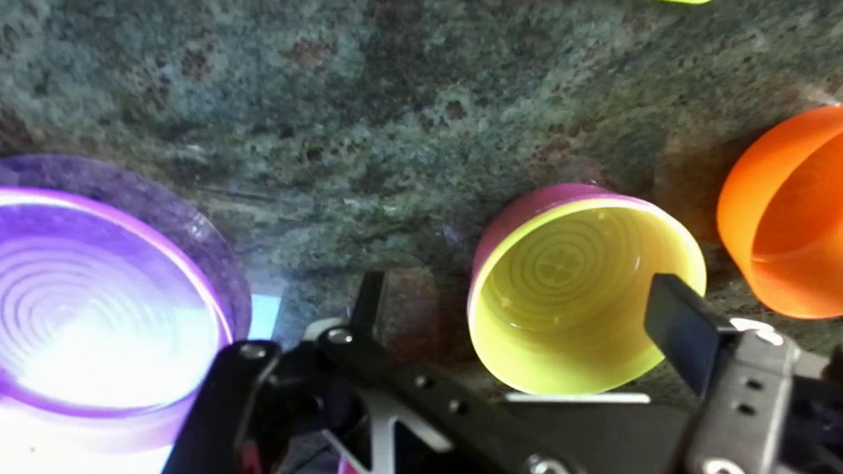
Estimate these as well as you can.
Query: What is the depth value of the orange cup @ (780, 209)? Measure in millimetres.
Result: 288 millimetres
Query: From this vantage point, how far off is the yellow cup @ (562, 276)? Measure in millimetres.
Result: 288 millimetres
